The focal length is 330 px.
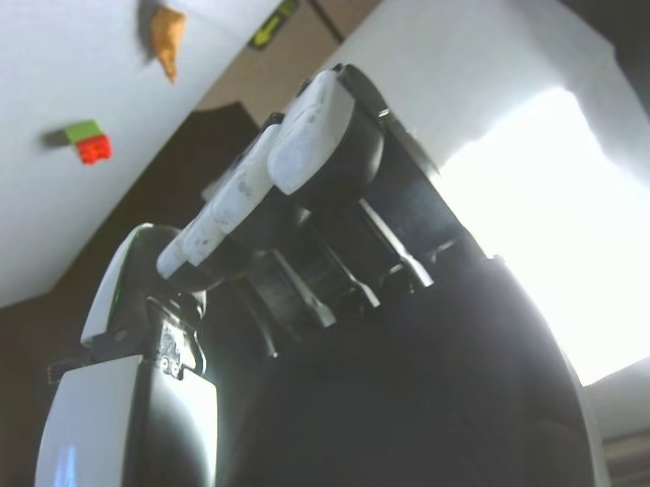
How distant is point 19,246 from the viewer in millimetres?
465

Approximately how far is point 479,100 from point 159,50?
1.402ft

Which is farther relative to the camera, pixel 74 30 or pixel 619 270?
pixel 619 270

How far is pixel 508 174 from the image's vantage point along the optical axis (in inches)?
21.50

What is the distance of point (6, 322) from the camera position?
58.6cm

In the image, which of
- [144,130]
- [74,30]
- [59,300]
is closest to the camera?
[74,30]

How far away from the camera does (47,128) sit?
0.335 m

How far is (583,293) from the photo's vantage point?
1.968 ft

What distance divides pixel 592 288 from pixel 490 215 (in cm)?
22.5

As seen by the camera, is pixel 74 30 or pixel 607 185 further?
pixel 607 185

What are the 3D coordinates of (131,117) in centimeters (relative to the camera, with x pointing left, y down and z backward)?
(26.3, -17.3, -40.3)

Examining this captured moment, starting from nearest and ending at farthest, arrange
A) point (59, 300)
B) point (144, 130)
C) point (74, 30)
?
point (74, 30), point (144, 130), point (59, 300)

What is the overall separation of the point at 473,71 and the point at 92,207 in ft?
2.003

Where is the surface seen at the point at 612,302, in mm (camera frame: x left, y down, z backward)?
(-476, 79, -595)

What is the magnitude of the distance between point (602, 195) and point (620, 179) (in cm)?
3.1

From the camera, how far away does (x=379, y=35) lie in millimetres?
506

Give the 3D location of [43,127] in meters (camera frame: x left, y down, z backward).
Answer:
(0.310, -0.134, -0.333)

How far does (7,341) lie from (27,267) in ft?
0.590

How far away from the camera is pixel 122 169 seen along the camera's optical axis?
1.574 feet

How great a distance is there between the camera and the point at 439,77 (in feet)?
1.668

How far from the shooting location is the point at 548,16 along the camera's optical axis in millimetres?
453

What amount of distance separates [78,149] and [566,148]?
640 mm
